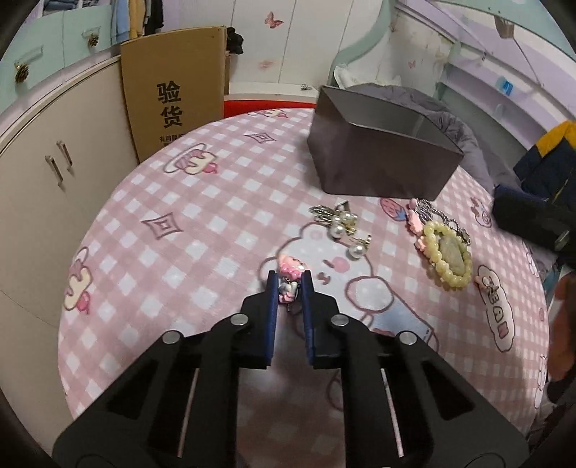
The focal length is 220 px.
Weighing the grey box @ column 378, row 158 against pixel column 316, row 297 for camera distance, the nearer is pixel column 316, row 297.
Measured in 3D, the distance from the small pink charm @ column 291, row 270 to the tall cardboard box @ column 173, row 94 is 37.4 inches.
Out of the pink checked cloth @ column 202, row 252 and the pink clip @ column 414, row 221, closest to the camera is the pink checked cloth.
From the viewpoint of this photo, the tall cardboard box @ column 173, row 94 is 28.4 inches away.
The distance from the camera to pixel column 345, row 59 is 51.4 inches.
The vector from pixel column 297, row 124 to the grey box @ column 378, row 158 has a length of 5.5 inches.
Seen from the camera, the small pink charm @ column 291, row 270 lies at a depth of 5.1 inches.
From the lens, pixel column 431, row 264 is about 6.2 inches away.
